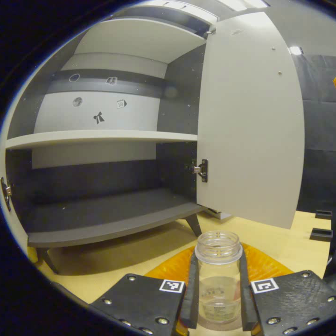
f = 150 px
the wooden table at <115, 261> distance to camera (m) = 0.334
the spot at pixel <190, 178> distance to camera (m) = 0.425
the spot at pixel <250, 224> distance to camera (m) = 0.480
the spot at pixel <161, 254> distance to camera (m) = 0.370
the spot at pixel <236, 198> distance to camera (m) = 0.293
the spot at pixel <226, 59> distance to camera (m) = 0.280
